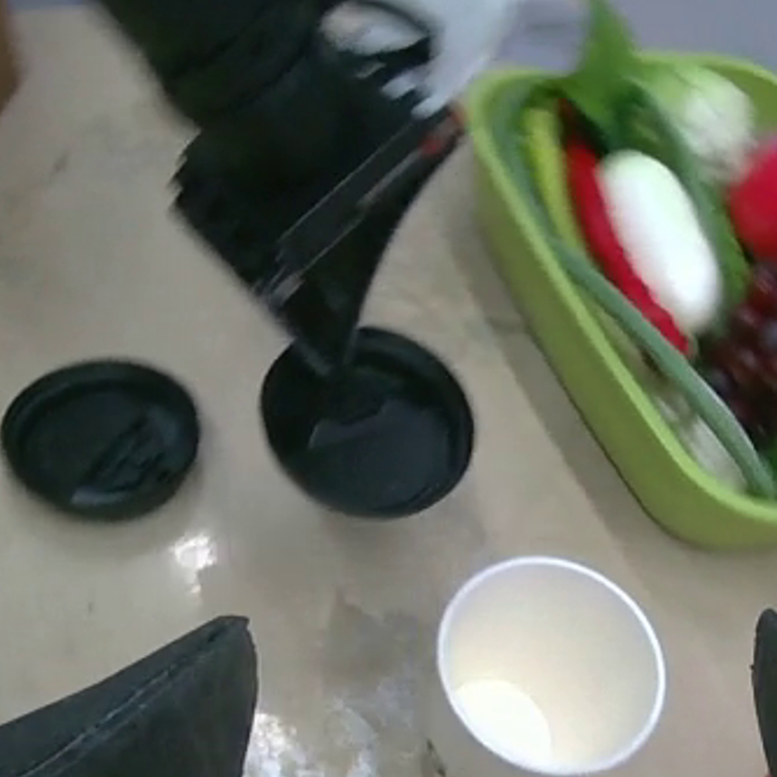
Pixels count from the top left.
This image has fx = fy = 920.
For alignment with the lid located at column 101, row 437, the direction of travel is left.
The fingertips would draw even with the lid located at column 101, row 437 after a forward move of 24cm.
